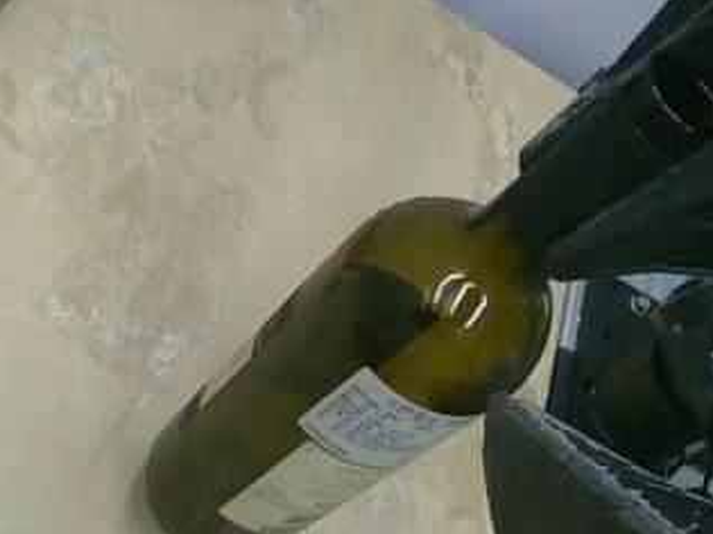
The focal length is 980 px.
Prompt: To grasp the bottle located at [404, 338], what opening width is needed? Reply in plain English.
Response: In reality, the bottle located at [404, 338] is 0.067 meters wide.

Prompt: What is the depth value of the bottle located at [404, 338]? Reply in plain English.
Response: The bottle located at [404, 338] sits 0.293 meters from the camera.

